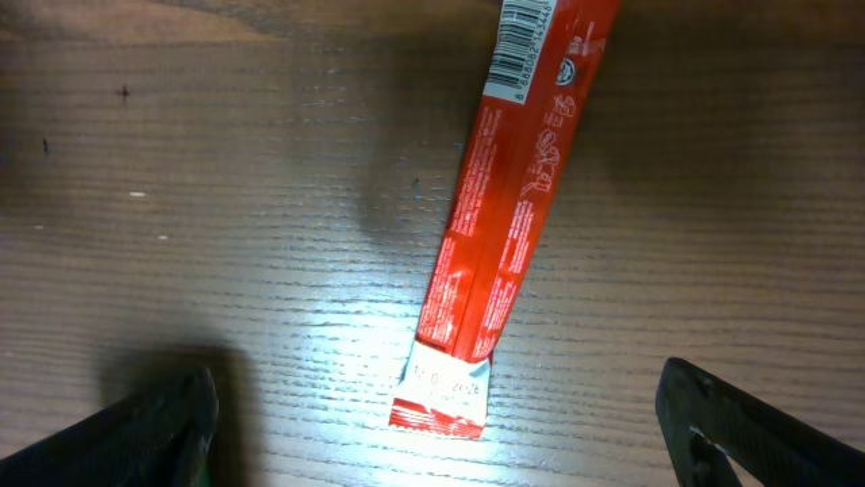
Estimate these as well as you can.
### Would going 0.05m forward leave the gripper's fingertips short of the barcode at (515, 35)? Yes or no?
yes

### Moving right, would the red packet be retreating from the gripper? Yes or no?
yes

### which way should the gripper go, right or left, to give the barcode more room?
left

